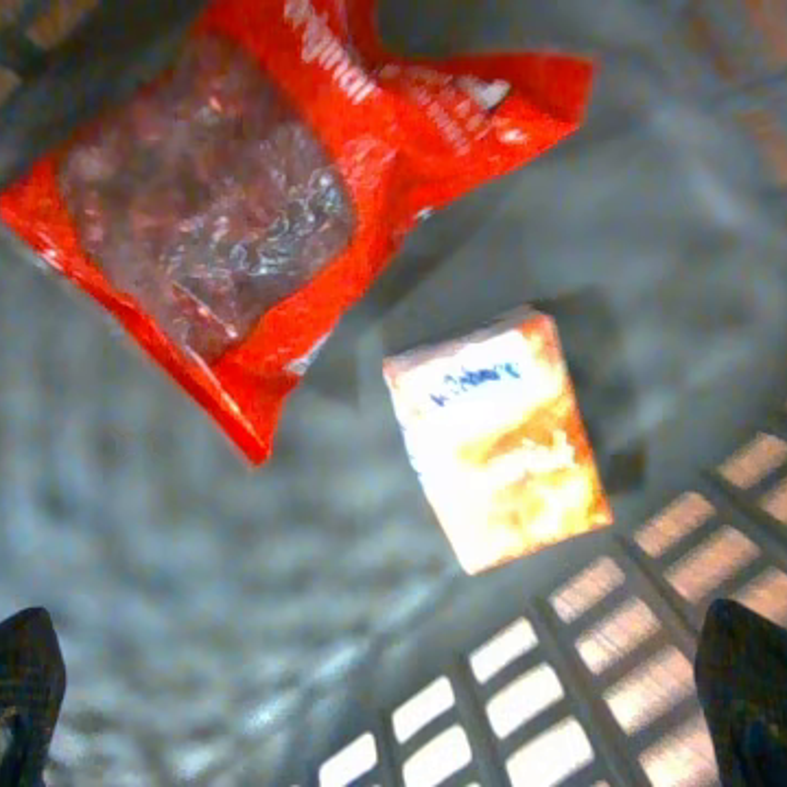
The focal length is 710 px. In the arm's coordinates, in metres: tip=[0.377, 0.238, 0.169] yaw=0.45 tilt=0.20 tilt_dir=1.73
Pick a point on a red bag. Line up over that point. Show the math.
Red bag: at (224, 206)
Going straight down, the gripper lands at: (356, 380)
Offset right in the picture ≈ -0.034 m
Offset up in the picture ≈ 0.056 m
Picture right, in the arm's axes = (cos(yaw), sin(yaw)) = (cos(0.45), sin(0.45)) = (0.900, 0.435)
Picture up, in the arm's axes = (-sin(yaw), cos(yaw)) = (-0.435, 0.900)
Move = offset right × picture right + offset up × picture up = -0.034 × (0.900, 0.435) + 0.056 × (-0.435, 0.900) = (-0.055, 0.036) m
Target = tip + move = (0.377, 0.238) + (-0.055, 0.036) = (0.322, 0.274) m
Length of the move = √((-0.055)² + 0.036²) = 0.066 m
Lined up before moving (within 0.02 m)? 0.066 ≥ 0.02, so no
